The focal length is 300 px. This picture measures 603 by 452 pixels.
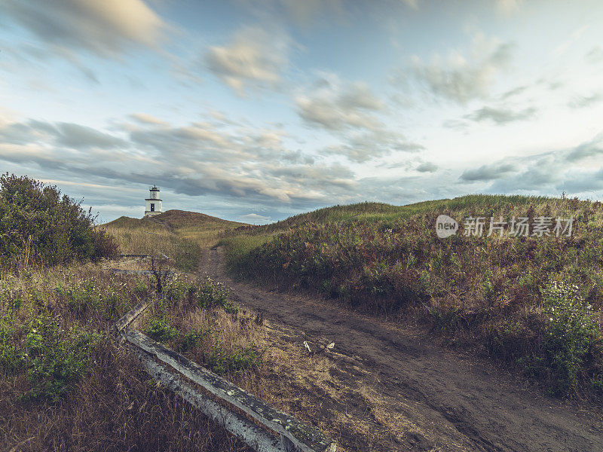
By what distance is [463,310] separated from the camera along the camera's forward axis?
647 centimetres

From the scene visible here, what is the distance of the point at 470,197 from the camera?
1831cm

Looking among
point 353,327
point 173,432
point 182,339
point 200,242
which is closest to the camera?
point 173,432

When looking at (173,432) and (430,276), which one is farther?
(430,276)

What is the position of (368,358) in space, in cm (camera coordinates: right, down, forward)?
(128, 254, 573)

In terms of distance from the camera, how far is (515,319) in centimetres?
586

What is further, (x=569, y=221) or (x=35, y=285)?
(x=569, y=221)

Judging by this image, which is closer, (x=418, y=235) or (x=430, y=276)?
(x=430, y=276)

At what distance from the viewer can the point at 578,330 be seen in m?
5.07

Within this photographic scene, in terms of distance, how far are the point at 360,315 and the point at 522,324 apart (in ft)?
12.0

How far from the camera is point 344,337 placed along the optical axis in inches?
266

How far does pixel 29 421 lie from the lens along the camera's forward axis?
3404mm

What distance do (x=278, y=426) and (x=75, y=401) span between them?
3.00m

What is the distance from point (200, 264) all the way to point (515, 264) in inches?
626

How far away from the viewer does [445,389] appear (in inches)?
190

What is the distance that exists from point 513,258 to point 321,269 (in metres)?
5.76

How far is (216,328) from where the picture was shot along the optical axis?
19.6 ft

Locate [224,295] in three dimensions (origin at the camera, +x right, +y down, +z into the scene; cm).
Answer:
(-202, 184, 789)

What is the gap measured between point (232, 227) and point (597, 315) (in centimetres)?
5116

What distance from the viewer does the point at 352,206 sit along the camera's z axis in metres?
23.9

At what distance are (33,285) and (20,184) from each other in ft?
20.1

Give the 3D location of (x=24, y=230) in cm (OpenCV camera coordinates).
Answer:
(-901, 13, 974)

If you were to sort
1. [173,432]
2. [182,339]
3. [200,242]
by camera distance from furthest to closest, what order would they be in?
[200,242] > [182,339] > [173,432]
